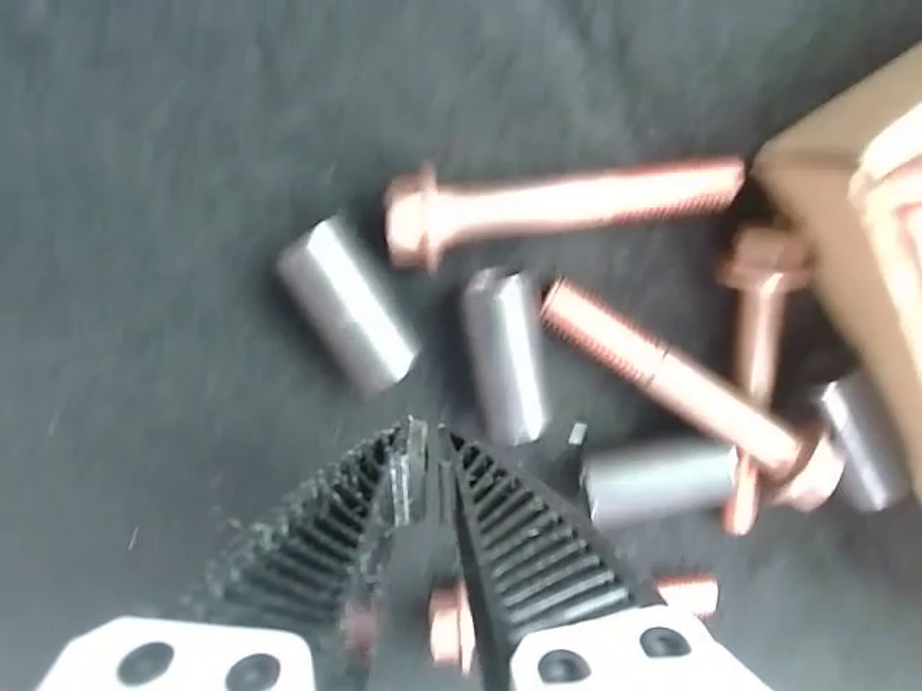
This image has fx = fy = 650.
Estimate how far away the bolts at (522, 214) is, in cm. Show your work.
Real size ~ 7.7 cm
Edge pixels: (384, 220), (723, 207)
Size in pixels = sqrt((723 - 384)**2 + (220 - 207)**2) = 339 px
Depth = focal length * real size / size in pixels = 650 * 7.7 / 339 = 14.8 cm
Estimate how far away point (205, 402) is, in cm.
16.6
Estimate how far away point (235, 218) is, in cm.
15.5
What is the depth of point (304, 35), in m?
0.15
